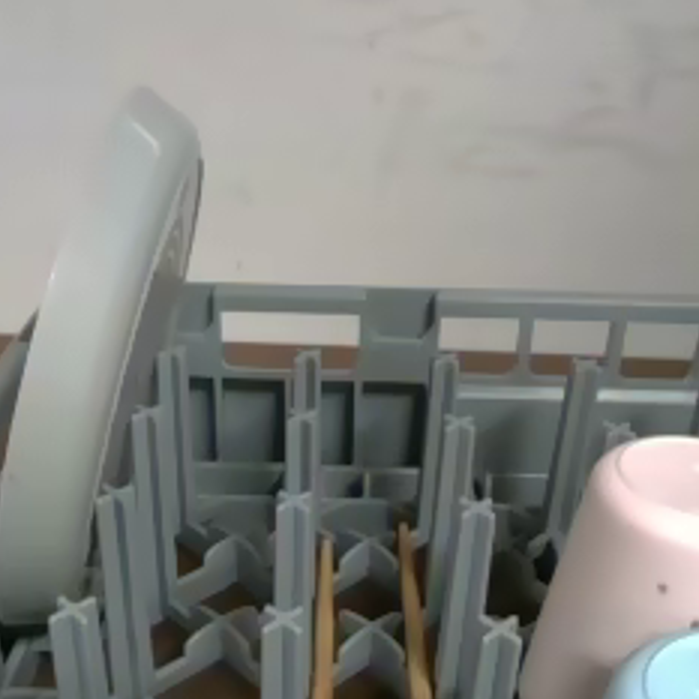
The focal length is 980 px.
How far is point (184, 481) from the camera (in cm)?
41.8
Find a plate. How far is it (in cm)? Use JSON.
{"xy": [88, 340], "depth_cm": 25.3}
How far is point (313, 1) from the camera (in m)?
0.540
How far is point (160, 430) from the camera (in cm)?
35.6
